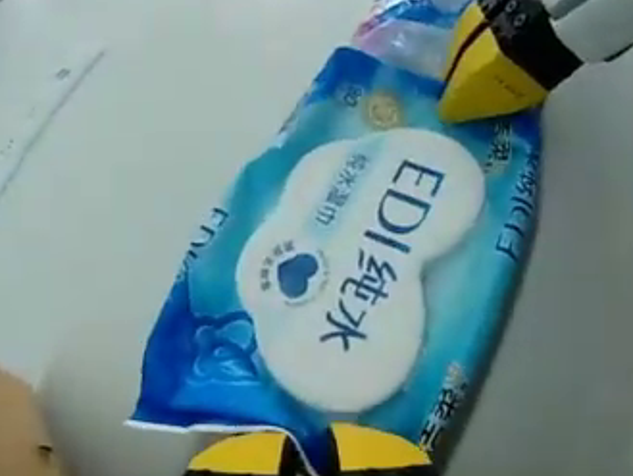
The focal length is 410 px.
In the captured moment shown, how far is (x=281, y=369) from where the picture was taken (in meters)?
0.128

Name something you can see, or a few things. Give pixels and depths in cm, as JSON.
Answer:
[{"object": "round white table", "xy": [201, 39], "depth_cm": 27.1}]

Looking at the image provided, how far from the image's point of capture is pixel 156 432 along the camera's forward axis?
157 millimetres

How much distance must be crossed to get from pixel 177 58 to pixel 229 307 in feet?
0.698

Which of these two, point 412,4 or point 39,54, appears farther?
point 39,54

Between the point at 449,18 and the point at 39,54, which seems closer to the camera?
the point at 449,18

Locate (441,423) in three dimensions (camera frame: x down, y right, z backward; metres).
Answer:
(0.059, 0.041, -0.117)

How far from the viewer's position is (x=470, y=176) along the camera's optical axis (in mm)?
145

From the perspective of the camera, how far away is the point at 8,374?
14.8 centimetres

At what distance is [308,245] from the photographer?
0.144 metres

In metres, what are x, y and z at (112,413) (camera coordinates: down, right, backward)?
(0.084, -0.098, -0.164)

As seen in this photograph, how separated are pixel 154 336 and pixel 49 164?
0.657 ft

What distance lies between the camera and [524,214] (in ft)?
0.455

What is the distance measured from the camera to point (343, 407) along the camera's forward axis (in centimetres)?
12.1

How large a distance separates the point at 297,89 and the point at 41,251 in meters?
0.189

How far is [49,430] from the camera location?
6.49 inches

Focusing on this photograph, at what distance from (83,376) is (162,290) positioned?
65 mm

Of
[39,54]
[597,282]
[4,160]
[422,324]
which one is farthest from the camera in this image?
[39,54]
